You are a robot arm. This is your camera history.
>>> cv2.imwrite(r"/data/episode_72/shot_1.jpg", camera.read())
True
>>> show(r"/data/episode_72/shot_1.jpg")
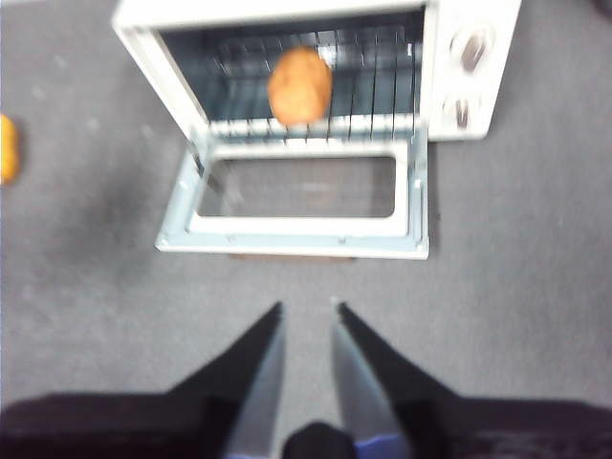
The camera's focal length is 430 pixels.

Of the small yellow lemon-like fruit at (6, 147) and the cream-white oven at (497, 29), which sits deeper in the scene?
small yellow lemon-like fruit
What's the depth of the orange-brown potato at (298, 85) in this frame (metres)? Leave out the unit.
0.437
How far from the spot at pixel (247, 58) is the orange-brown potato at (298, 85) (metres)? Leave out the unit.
0.173
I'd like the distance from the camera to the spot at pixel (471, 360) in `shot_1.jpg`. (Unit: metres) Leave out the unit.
0.409
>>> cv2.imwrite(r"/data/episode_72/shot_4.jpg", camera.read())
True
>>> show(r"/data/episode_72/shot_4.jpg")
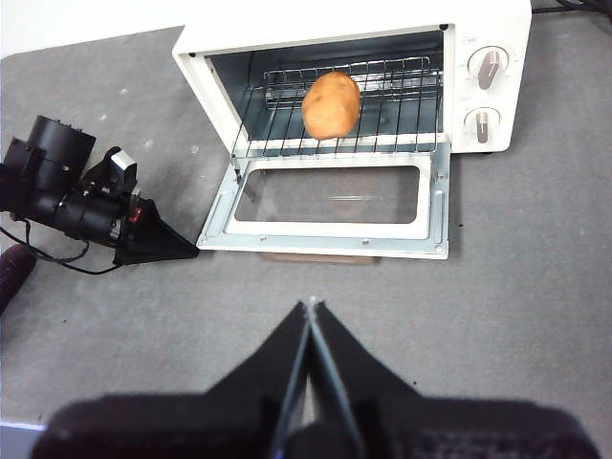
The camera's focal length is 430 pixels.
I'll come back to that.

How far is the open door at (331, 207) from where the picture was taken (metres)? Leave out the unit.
0.565
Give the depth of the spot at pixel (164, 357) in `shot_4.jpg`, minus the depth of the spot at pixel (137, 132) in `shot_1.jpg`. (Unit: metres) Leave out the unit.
-0.126
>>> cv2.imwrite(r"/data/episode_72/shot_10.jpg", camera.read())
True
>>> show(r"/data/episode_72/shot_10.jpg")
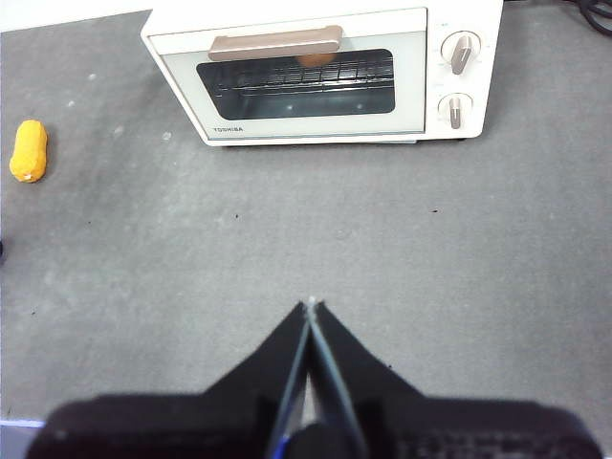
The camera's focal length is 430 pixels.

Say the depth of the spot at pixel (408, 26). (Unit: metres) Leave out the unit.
0.411
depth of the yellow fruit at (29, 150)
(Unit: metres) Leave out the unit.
0.658
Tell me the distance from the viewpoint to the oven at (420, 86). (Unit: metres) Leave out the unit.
0.470
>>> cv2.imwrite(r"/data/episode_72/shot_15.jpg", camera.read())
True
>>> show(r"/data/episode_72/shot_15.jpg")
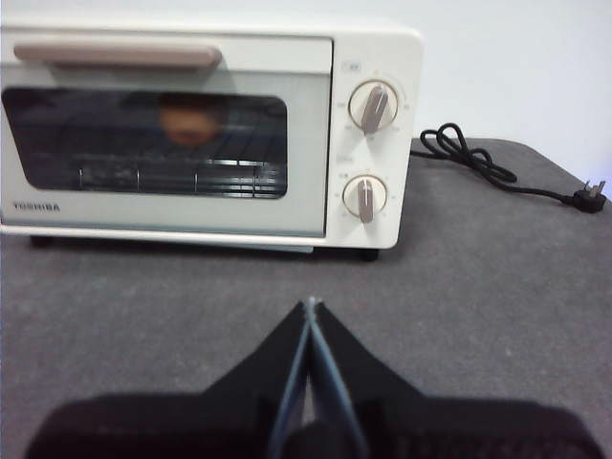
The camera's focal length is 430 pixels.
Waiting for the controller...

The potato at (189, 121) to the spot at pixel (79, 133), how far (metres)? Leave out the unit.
0.090
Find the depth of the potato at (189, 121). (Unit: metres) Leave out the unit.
0.340
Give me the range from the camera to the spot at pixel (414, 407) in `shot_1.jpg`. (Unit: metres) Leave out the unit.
0.065
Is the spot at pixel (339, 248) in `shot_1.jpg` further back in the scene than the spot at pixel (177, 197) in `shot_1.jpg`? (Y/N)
N.
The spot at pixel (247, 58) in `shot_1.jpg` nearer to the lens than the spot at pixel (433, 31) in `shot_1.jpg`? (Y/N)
N.
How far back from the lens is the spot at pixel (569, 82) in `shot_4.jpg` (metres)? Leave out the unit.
0.587
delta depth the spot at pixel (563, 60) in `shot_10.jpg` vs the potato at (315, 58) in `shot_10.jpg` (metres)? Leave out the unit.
0.137
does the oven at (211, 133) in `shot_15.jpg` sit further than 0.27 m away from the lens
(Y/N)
Y.
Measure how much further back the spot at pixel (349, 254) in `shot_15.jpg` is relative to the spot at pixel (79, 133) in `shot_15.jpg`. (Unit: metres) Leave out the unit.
0.082
